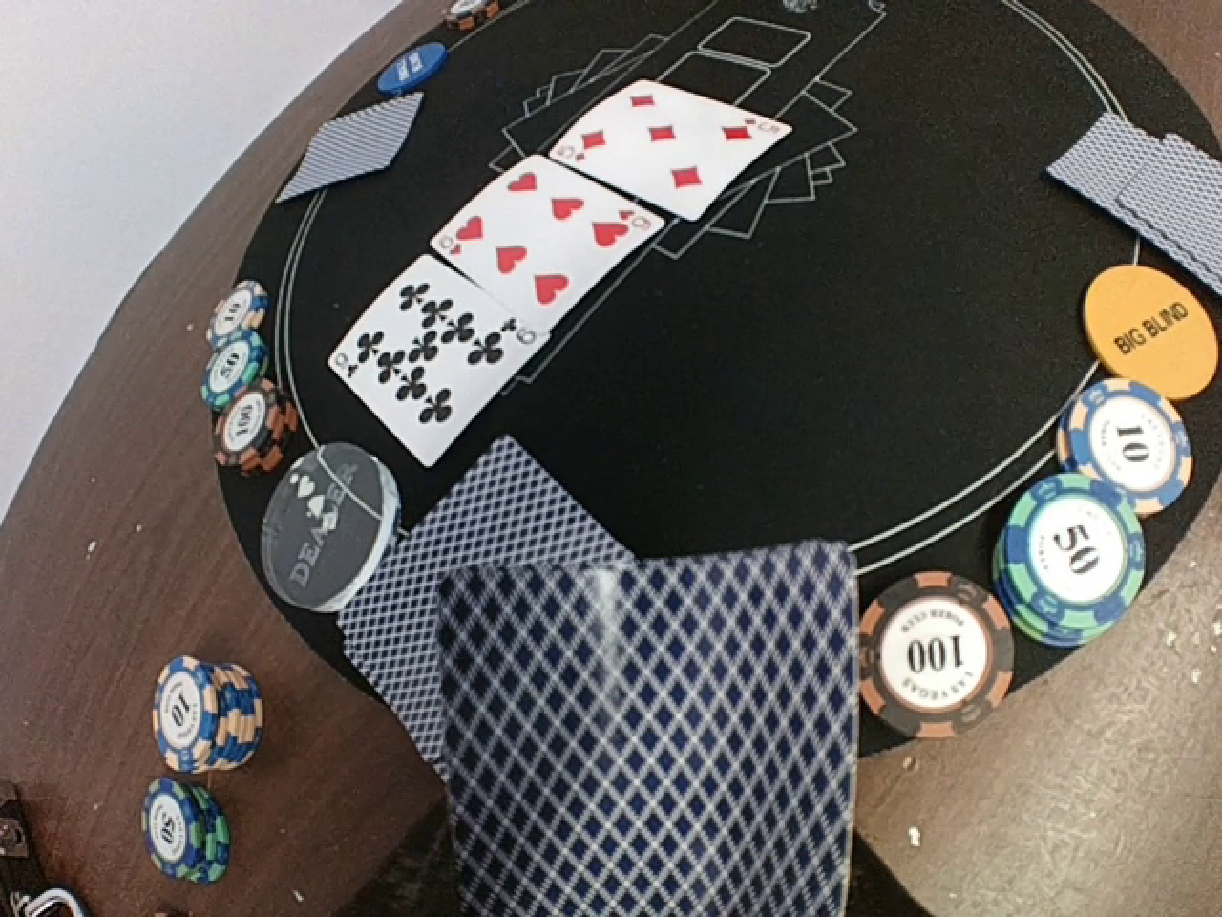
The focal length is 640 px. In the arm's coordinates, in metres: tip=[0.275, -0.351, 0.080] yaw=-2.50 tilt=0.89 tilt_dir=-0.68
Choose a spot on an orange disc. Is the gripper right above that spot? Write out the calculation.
Orange disc: at (1152, 333)
Going straight down, the gripper lands at: (634, 810)
Gap right in the image ≈ 0.148 m
Gap up in the image ≈ 0.111 m
Image right, in the arm's axes = (cos(yaw), sin(yaw)) = (cos(-2.50), sin(-2.50)) = (-0.801, -0.598)
Image up, in the arm's axes = (-sin(yaw), cos(yaw)) = (0.598, -0.801)
Move = gap right × image right + gap up × image up = 0.148 × (-0.801, -0.598) + 0.111 × (0.598, -0.801) = (-0.052, -0.177) m
Goal = tip + move = (0.275, -0.351) + (-0.052, -0.177) = (0.223, -0.528) m
Distance to move = √((-0.052)² + (-0.177)²) = 0.184 m
Lined up (within 0.02 m)? 0.184 ≥ 0.02, so no
